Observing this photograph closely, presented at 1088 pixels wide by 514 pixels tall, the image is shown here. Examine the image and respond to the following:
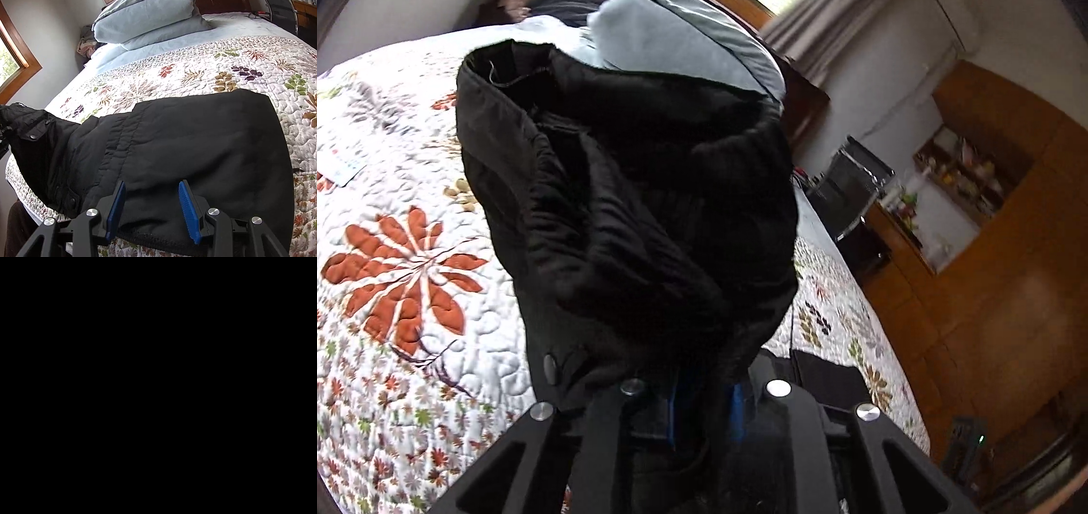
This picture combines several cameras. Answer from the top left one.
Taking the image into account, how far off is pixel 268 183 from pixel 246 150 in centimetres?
4.1

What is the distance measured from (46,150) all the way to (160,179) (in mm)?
246

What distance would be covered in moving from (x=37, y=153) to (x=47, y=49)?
1.93 meters

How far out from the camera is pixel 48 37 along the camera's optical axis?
1.30 meters

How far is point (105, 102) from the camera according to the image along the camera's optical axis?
516 mm

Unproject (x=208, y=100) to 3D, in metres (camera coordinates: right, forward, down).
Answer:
(0.069, 0.198, -0.039)

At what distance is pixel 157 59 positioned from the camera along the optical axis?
25.85 inches

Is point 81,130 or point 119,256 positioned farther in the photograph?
point 81,130

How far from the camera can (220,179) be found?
0.417 feet

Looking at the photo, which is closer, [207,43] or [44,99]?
[207,43]

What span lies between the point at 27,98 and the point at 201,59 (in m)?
1.67

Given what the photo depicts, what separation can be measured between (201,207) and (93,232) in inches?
2.47

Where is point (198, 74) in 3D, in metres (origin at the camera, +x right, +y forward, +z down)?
(0.111, 0.393, -0.153)

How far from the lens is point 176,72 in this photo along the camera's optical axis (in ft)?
1.55

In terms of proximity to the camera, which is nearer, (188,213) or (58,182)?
(188,213)

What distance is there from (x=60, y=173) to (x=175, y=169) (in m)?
0.23

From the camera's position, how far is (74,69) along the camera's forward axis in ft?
5.72

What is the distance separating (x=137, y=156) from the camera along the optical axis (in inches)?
7.23

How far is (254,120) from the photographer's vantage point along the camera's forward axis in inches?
6.05

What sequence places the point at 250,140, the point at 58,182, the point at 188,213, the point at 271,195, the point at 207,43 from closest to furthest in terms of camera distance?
1. the point at 188,213
2. the point at 271,195
3. the point at 250,140
4. the point at 58,182
5. the point at 207,43

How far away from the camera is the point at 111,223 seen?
0.213 ft

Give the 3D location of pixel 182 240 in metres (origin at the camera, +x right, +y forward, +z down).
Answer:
(0.023, 0.104, 0.098)

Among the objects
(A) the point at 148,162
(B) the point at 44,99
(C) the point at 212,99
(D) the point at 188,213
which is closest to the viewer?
(D) the point at 188,213
